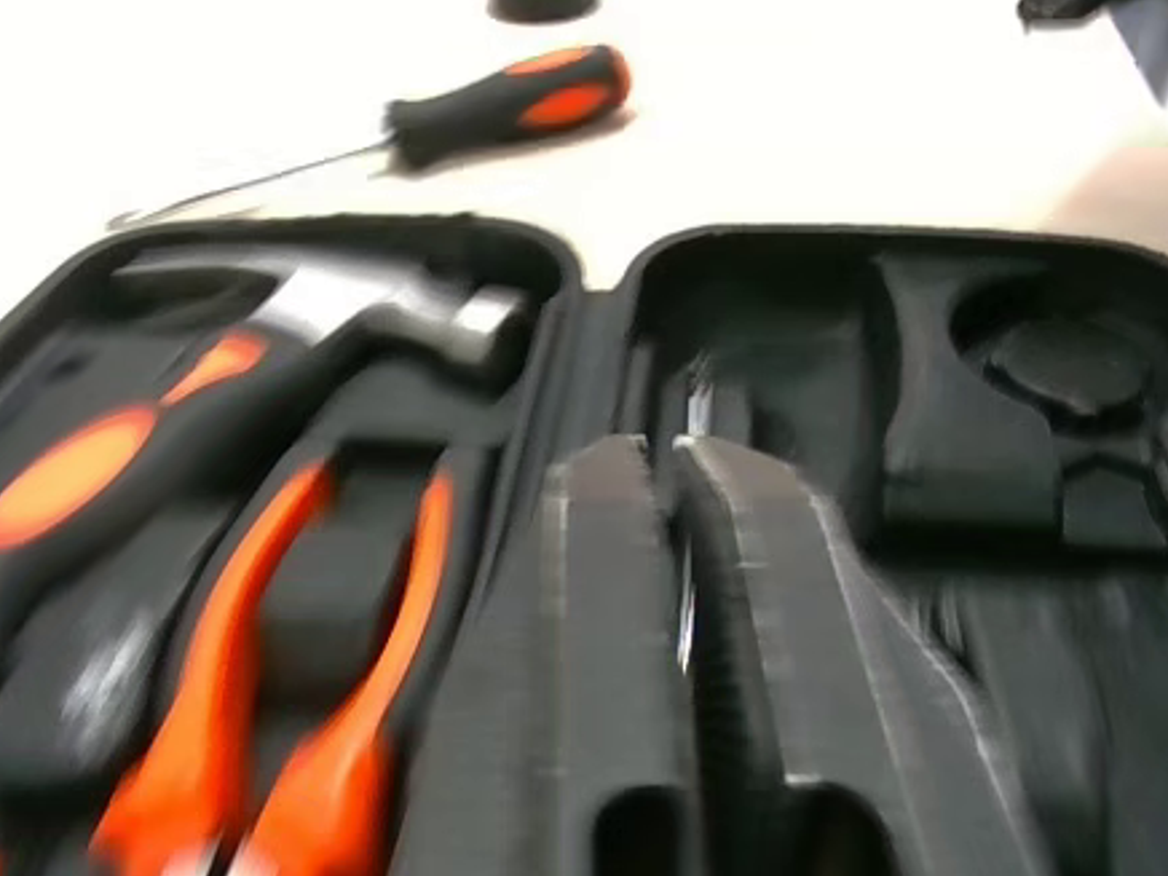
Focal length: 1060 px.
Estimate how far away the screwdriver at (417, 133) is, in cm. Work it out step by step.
Physical span ~ 17.0 cm
Endpoints: (116, 224), (627, 71)
Apparent span = sqrt((627 - 116)**2 + (224 - 71)**2) = 533 px
Depth = focal length * physical span / apparent span = 1060 * 17.0 / 533 = 33.8 cm
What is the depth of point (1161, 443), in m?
0.210
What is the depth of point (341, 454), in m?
0.219
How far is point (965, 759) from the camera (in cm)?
6.0
